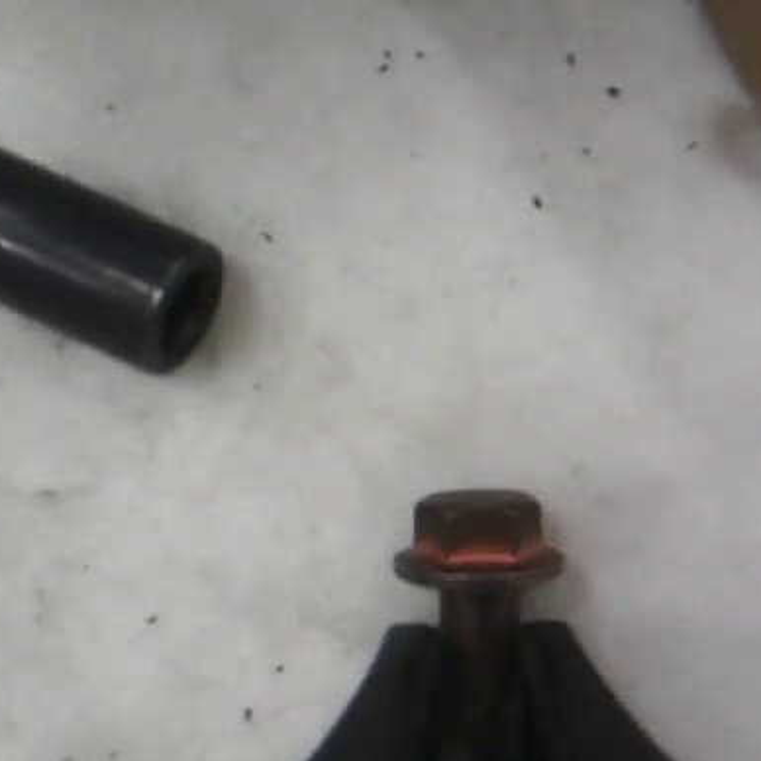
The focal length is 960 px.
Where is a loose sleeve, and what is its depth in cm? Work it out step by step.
Position in the image: (57, 253)
Edge pixels: (28, 315), (88, 187)
Apparent size = √((88 − 28)² + (315 − 187)²) = 141 px
Real size ≈ 1.7 cm
Depth = focal length × real size / apparent size = 960 × 1.7 / 141 = 11.6 cm
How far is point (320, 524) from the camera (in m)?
0.127
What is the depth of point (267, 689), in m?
0.127
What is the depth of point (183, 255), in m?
0.114
